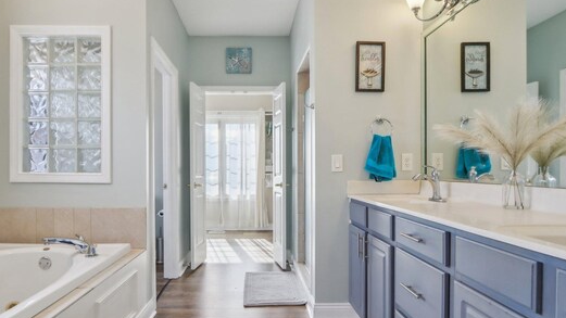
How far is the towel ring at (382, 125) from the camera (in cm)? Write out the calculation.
Opposite edges: (370, 126), (393, 126)
True size ≈ 15.9 cm
Apparent size = 393 - 370 = 23 px
Focal length ≈ 320 px
Depth = focal length · true size / apparent size = 320 · 15.9 / 23 = 221.2 cm
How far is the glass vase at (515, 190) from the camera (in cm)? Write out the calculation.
Opposite edges: (517, 171), (517, 209)
True size ≈ 17.3 cm
Apparent size = 209 - 171 = 38 px
Depth = focal length · true size / apparent size = 320 · 17.3 / 38 = 145.7 cm
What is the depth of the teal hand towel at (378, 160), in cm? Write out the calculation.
Opposite edges: (377, 133), (381, 181)
True size ≈ 31.9 cm
Apparent size = √((381 - 377)² + (181 - 133)²) = 48 px
Depth = focal length · true size / apparent size = 320 · 31.9 / 48 = 212.7 cm
